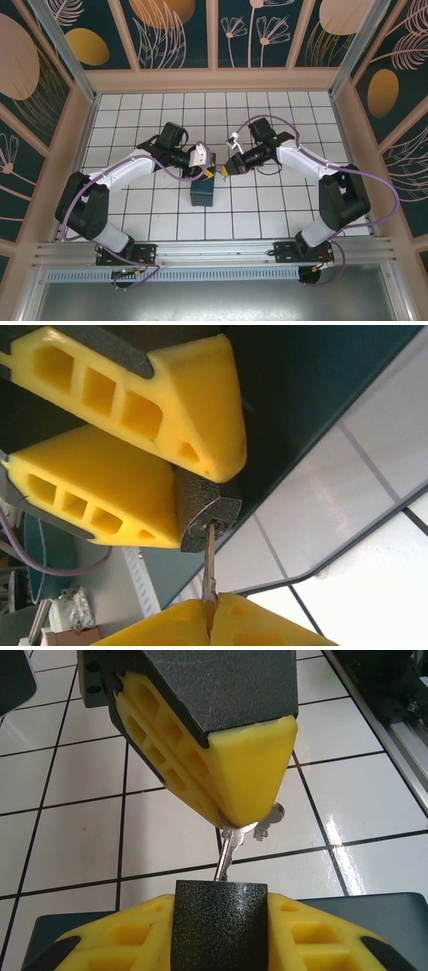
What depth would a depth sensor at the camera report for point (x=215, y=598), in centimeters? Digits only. 8.6
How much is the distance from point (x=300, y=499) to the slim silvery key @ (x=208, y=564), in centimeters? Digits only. 17.2
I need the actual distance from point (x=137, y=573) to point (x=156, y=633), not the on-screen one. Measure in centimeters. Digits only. 40.8
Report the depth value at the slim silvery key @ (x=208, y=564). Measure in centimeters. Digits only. 9.4
